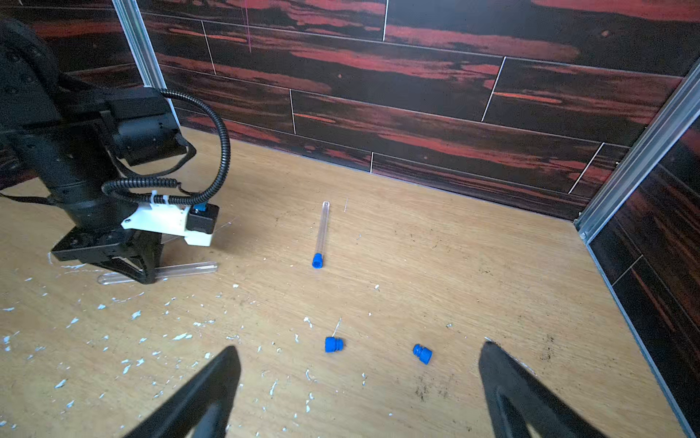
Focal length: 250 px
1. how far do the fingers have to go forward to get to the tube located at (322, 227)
The tube located at (322, 227) is 33.8 cm ahead.
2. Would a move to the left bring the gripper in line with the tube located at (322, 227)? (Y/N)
Y
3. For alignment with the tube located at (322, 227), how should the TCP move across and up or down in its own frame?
It's 6.3 cm left and 13.3 cm down.
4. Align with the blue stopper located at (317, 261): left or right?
Left, judging by the image.
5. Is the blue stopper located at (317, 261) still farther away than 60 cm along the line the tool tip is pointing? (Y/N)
N
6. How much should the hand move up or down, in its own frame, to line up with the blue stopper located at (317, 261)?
It's 14.0 cm down.
